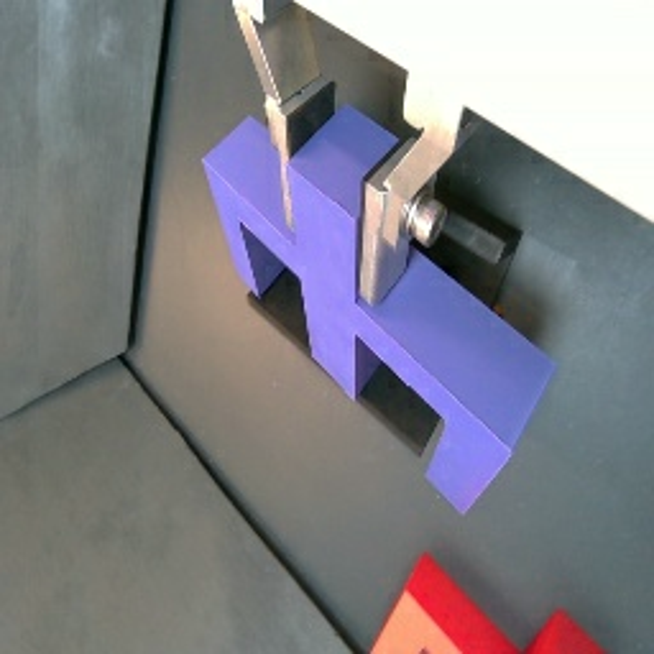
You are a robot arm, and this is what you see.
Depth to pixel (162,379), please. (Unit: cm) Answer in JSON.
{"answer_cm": 36.5}

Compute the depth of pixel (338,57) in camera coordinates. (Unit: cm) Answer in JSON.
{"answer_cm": 22.2}

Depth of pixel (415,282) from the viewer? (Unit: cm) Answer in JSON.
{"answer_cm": 14.9}

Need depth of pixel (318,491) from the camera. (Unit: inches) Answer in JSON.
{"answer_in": 11.1}

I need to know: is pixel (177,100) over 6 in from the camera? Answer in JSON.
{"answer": true}

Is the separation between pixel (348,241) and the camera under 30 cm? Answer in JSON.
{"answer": true}

